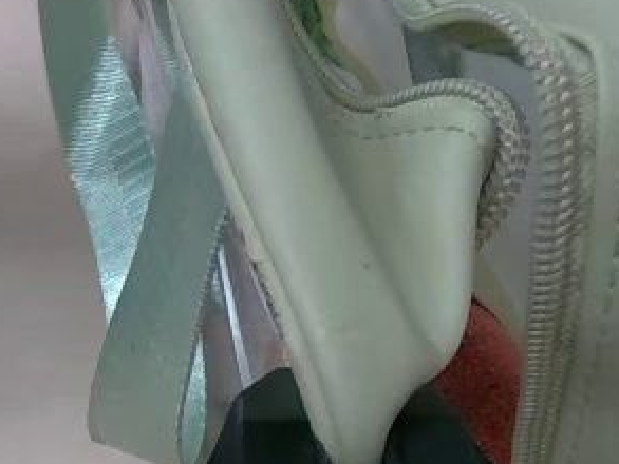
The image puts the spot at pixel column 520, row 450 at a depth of 0.095 m.
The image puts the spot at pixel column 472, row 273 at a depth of 0.083 m.
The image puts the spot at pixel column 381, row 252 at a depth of 0.084 m.
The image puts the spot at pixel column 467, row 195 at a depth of 0.084 m.
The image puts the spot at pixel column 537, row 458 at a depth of 0.096 m.
